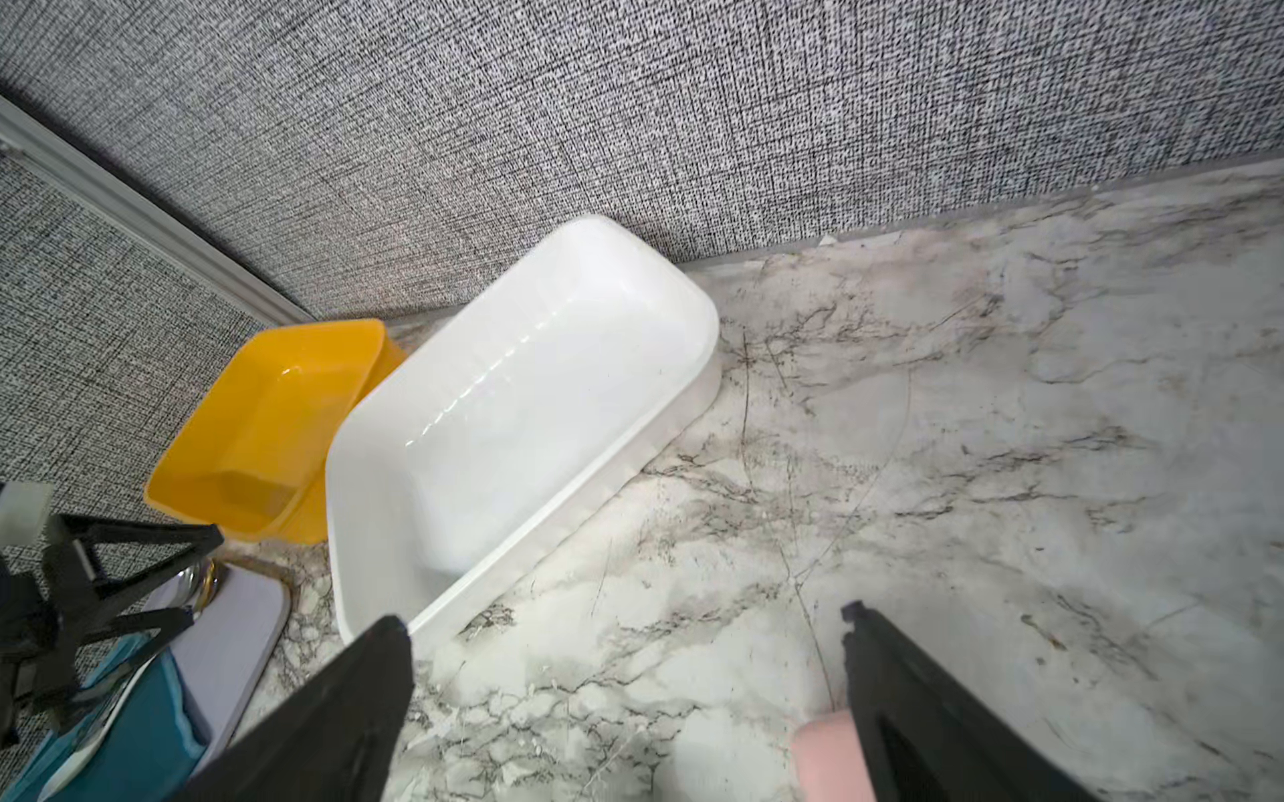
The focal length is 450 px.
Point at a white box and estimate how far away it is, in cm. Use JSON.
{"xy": [521, 416], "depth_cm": 46.4}
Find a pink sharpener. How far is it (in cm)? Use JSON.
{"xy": [827, 757], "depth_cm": 17.9}
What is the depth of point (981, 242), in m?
0.340
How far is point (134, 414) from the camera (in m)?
0.611
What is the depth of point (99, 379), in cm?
58.2
